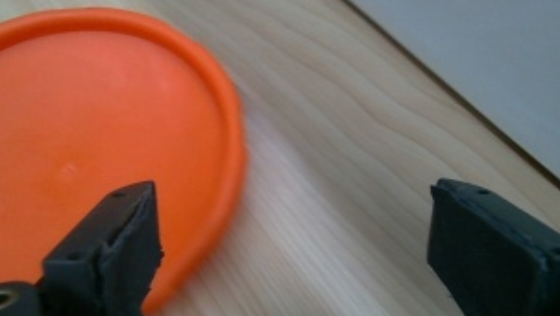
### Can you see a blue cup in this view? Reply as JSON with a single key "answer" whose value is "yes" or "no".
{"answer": "no"}

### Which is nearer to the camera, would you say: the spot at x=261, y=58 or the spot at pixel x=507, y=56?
The spot at pixel x=507, y=56.

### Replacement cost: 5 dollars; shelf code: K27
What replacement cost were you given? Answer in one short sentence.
The replacement cost is 5 dollars.

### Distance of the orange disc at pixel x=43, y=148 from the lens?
169 mm.

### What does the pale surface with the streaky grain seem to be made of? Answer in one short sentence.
It seems to be made of wood or a wood-look laminate.

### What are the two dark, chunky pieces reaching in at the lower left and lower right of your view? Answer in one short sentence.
They look like the fingers of your gripper.

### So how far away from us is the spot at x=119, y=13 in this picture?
188 mm.

